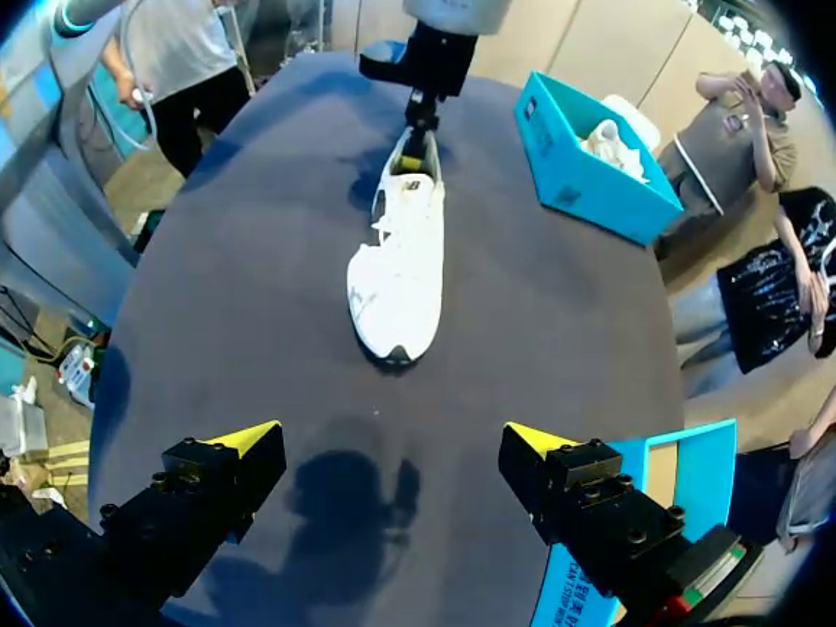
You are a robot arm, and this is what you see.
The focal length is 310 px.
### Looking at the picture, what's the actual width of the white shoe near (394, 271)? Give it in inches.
3.5 in

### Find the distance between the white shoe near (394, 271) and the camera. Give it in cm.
30.3 cm

